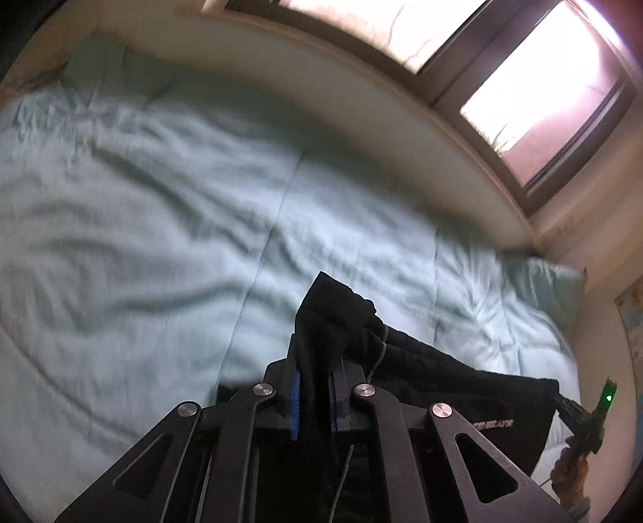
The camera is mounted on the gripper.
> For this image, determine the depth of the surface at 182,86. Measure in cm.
About 35.7 centimetres.
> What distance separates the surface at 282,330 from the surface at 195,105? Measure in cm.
About 45.6 centimetres.
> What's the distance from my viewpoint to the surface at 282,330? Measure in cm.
About 28.8 centimetres.
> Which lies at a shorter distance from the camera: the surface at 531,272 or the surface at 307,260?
The surface at 307,260.
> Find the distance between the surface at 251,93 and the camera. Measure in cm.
About 41.2 centimetres.
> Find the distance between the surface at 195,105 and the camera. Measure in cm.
About 36.7 centimetres.
